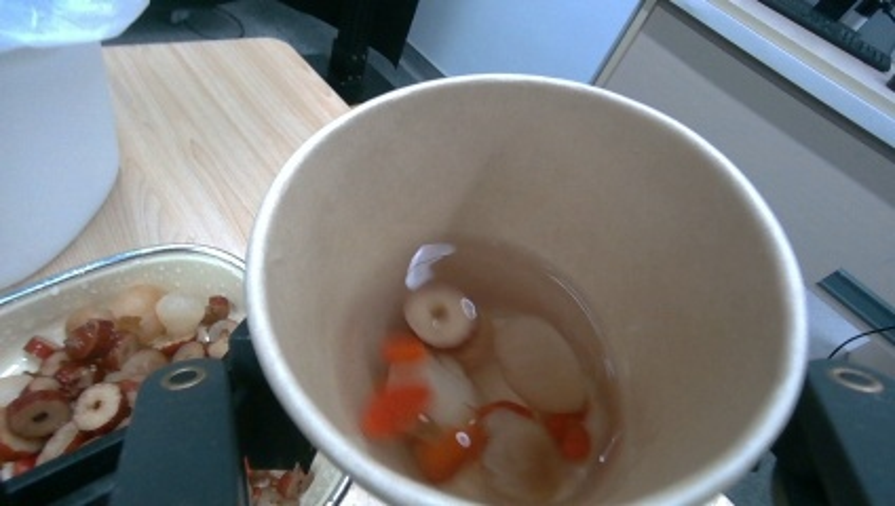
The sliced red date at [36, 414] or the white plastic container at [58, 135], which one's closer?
the sliced red date

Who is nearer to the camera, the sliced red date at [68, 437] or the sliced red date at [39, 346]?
the sliced red date at [68, 437]

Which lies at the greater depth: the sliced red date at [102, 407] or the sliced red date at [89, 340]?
the sliced red date at [89, 340]

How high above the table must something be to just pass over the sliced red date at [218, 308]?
118 millimeters

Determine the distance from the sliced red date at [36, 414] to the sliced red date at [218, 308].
71 millimeters

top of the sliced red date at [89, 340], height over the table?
126 millimeters

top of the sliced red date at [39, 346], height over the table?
116 millimeters

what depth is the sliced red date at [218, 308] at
211 millimeters

